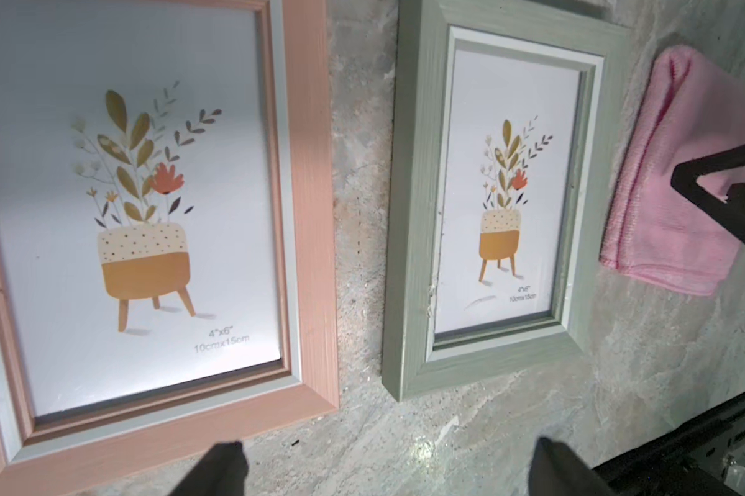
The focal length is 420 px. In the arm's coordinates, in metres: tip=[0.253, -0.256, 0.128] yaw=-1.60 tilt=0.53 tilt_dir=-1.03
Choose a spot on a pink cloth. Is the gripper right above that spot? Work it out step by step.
Pink cloth: pixel (665, 244)
Spot straight below the gripper: (283, 302)
Offset right in the image ≈ 0.299 m
Offset up in the image ≈ -0.010 m (as if seen from straight overhead; perspective puts the point's pixel above the landing spot)
Image right, in the arm's axes = (cos(yaw), sin(yaw)) = (cos(-1.60), sin(-1.60)) = (-0.029, -1.000)
Image up, in the arm's axes = (-sin(yaw), cos(yaw)) = (1.000, -0.029)
Move = offset right × image right + offset up × image up = 0.299 × (-0.029, -1.000) + (-0.010) × (1.000, -0.029) = (-0.019, -0.299) m
Goal = tip + move = (0.253, -0.256) + (-0.019, -0.299) = (0.234, -0.555) m
Distance to move = √((-0.019)² + (-0.299)²) = 0.300 m
Lined up (within 0.02 m)? 0.300 ≥ 0.02, so no
